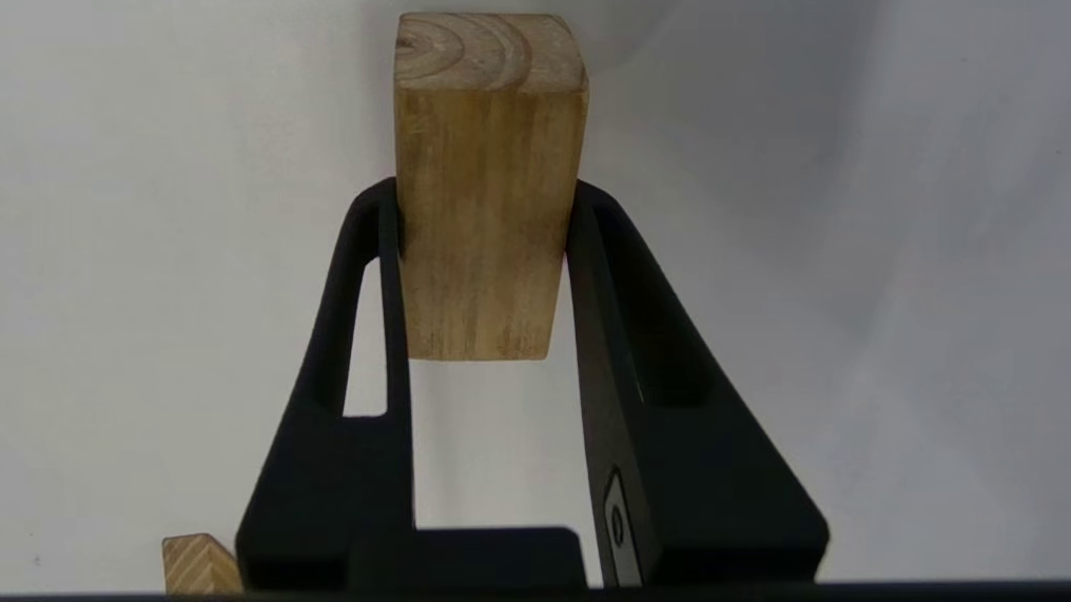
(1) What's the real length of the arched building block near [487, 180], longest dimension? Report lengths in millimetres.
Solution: about 64 millimeters
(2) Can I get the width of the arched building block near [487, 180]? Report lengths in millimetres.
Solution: about 28 millimeters
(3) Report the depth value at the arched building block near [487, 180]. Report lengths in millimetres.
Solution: about 106 millimeters
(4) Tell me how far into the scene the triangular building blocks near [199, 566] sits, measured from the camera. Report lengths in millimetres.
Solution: about 269 millimeters
